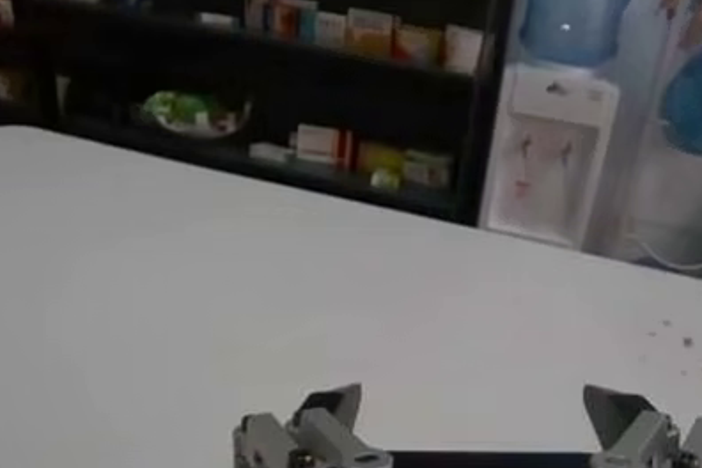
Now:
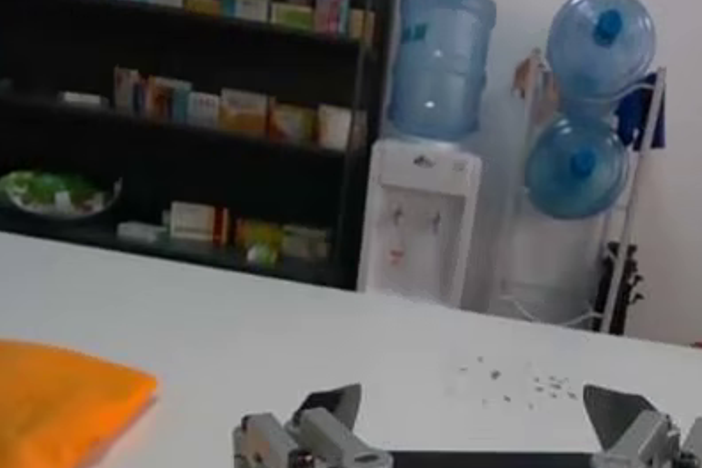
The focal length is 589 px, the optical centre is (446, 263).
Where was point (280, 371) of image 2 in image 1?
[467, 323]
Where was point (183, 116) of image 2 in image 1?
[310, 36]
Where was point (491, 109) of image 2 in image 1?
[630, 30]
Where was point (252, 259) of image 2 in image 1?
[375, 184]
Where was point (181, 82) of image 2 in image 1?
[308, 1]
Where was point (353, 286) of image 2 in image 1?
[474, 217]
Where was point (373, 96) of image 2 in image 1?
[502, 16]
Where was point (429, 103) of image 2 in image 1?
[566, 25]
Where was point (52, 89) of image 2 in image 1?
[190, 10]
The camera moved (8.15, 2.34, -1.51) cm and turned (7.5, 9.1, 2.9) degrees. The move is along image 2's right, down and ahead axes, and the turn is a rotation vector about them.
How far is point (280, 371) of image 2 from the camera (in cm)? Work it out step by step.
In image 1: (467, 323)
Lens distortion: small
Corrected for the turn = (467, 323) rotated by (-7.5, -9.1, -2.9) degrees = (378, 404)
Parallax in x = 378 − 280 = 98 px
Pixels from centre = 378 − 446 = -68 px
Depth = (focal length × move right − pixels from centre × move ahead) ÷ parallax = (589 × 8.15 − (-68) × (-1.51)) ÷ 98 = (4800.35 − 102.68) ÷ 98 = 4697.67 ÷ 98 = 47.9 cm
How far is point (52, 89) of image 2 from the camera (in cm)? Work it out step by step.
In image 1: (190, 10)
Lens distortion: small
Corrected for the turn = (190, 10) rotated by (-7.5, -9.1, -2.9) degrees = (74, 95)
Parallax in x = 74 − 52 = 22 px
Pixels from centre = 74 − 446 = -372 px
Depth = (focal length × move right − pixels from centre × move ahead) ÷ parallax = (589 × 8.15 − (-372) × (-1.51)) ÷ 22 = (4800.35 − 561.72) ÷ 22 = 4238.63 ÷ 22 = 192.7 cm
